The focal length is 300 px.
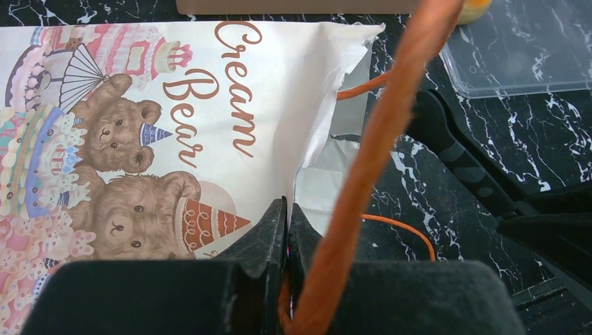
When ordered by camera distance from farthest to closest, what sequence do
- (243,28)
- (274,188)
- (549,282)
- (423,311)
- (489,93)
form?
1. (489,93)
2. (549,282)
3. (243,28)
4. (274,188)
5. (423,311)

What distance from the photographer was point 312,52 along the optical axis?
0.573 ft

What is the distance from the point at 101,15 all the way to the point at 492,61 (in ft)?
1.688

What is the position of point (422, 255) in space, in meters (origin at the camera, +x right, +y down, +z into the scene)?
(0.143, 0.093, 0.326)

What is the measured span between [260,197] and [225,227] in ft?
0.086

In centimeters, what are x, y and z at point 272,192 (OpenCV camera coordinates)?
(-1.0, 1.2, 16.7)

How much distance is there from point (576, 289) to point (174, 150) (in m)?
0.297

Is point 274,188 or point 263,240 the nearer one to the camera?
point 263,240

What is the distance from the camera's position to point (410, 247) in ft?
1.074

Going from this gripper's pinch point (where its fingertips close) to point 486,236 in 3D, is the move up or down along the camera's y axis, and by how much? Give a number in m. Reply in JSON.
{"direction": "down", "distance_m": 0.058}

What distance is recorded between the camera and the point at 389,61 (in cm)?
39.5

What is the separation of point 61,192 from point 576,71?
0.669m

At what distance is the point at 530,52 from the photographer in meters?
0.454

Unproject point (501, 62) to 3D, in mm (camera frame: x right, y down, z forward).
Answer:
(309, -158, 436)

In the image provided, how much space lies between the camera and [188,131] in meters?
0.185

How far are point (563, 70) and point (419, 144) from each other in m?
0.301

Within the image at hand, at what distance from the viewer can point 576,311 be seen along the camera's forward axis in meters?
0.346

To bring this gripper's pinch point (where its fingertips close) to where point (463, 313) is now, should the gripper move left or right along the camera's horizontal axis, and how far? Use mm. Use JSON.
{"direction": "right", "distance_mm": 20}

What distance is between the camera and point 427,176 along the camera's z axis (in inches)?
14.05

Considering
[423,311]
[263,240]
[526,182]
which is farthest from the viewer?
[526,182]

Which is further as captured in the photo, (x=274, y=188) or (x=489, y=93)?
(x=489, y=93)

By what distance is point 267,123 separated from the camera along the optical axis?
18.1 cm

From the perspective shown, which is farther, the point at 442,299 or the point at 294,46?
the point at 294,46

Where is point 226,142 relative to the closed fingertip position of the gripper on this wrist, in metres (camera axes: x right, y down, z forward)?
(-0.037, -0.035, 0.033)

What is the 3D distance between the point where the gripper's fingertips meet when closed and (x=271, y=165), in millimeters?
33

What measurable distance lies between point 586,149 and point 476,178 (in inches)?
12.63

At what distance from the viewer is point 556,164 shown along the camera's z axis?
15.81 inches
